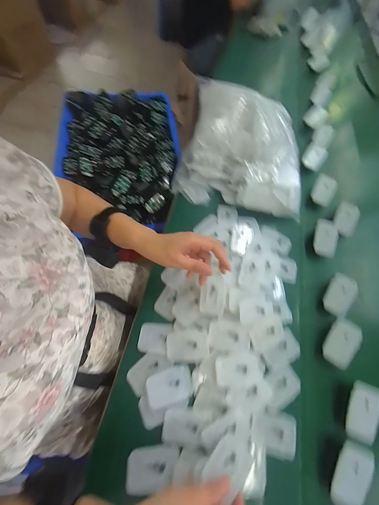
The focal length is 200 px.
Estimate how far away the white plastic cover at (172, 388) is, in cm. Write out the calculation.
Opposite edges: (146, 396), (191, 379)
Actual size ≈ 7.6 cm
Size in the image = √((191 − 146)² + (396 − 379)²) = 48 px
Distance from the camera = focal length × actual size / size in the image = 200 × 7.6 / 48 = 31.7 cm
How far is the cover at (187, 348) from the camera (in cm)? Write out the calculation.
Opposite edges: (166, 346), (208, 346)
Actual size ≈ 7.1 cm
Size in the image = 208 − 166 = 42 px
Distance from the camera = focal length × actual size / size in the image = 200 × 7.1 / 42 = 33.8 cm
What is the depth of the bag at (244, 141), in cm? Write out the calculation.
Opposite edges: (236, 84), (236, 206)
Actual size ≈ 29.3 cm
Size in the image = 206 − 84 = 122 px
Distance from the camera = focal length × actual size / size in the image = 200 × 29.3 / 122 = 48.0 cm
